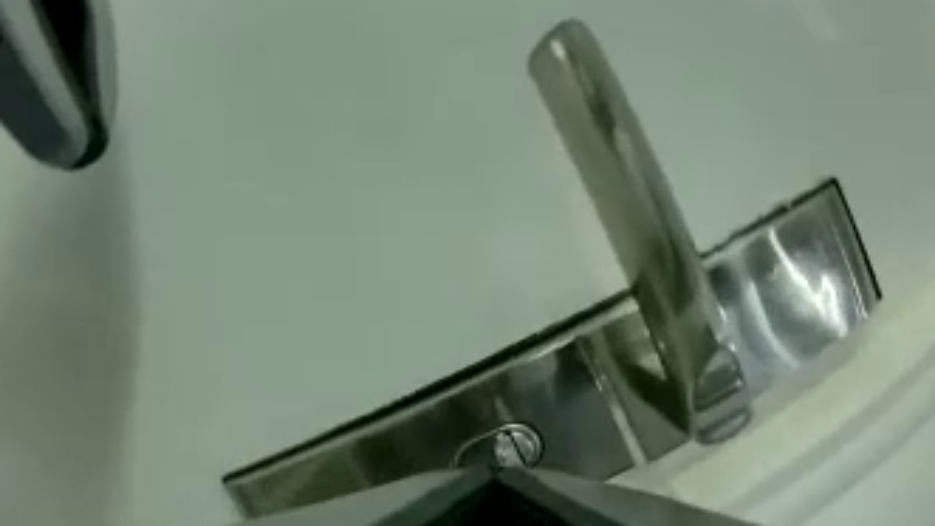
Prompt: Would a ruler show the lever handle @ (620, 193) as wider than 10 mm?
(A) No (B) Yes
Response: (B) Yes

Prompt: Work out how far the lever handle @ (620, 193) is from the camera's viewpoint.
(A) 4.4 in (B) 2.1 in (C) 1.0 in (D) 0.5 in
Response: (A) 4.4 in

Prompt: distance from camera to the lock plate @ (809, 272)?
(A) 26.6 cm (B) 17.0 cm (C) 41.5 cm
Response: (B) 17.0 cm

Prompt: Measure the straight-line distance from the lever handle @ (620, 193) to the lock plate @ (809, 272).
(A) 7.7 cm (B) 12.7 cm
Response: (B) 12.7 cm

